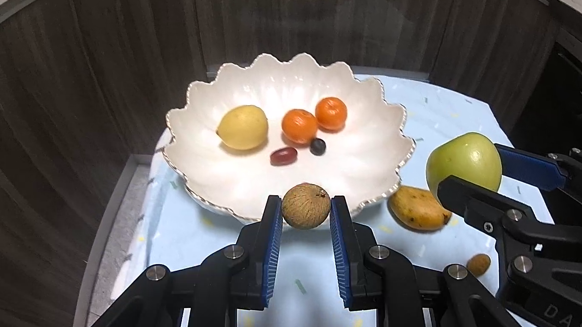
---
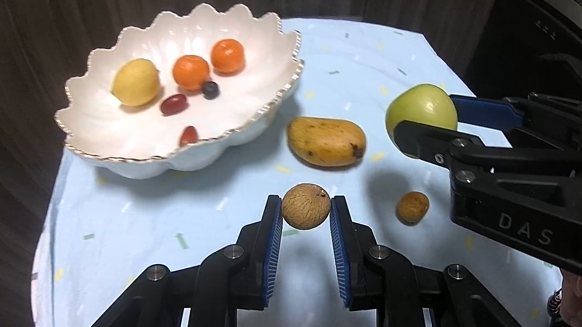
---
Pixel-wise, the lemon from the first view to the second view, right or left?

Left

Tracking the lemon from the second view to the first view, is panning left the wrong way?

Yes

